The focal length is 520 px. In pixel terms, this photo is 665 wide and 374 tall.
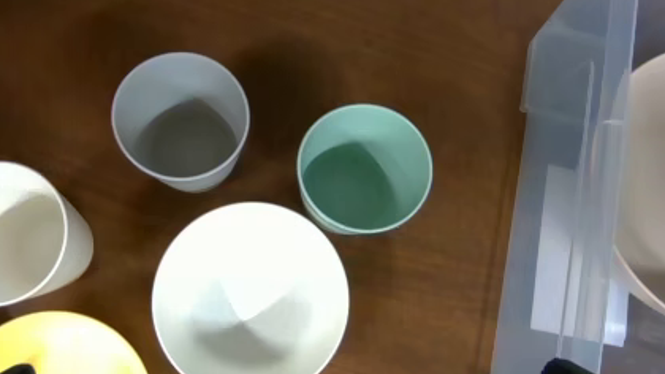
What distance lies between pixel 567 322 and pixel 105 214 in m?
0.296

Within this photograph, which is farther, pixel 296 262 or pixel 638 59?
pixel 638 59

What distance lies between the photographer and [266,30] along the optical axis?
0.402 metres

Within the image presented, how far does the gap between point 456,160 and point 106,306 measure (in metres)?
0.275

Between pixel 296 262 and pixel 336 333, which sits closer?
pixel 336 333

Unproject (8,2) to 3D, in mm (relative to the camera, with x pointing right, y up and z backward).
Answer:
(-246, 141, -378)

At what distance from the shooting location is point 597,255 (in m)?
0.252

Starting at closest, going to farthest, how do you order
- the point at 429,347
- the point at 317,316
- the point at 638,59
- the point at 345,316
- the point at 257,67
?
the point at 345,316 < the point at 317,316 < the point at 429,347 < the point at 257,67 < the point at 638,59

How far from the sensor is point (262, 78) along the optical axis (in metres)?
0.393

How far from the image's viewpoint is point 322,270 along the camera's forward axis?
13.23 inches

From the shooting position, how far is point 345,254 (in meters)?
0.371

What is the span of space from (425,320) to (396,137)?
0.446 ft

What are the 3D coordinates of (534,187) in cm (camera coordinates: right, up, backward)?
(15.3, -0.1, -40.3)

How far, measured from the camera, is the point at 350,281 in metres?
0.367

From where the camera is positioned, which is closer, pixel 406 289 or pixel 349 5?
pixel 406 289

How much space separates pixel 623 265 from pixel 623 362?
0.083 metres

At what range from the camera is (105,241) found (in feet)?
1.144

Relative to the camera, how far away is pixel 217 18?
0.399m

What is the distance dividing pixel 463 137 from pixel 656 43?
0.550 ft

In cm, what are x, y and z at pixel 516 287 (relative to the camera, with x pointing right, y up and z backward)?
(13.4, -7.4, -38.4)

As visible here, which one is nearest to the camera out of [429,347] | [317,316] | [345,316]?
[345,316]

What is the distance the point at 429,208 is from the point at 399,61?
0.389 feet

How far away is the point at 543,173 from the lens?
0.405 meters
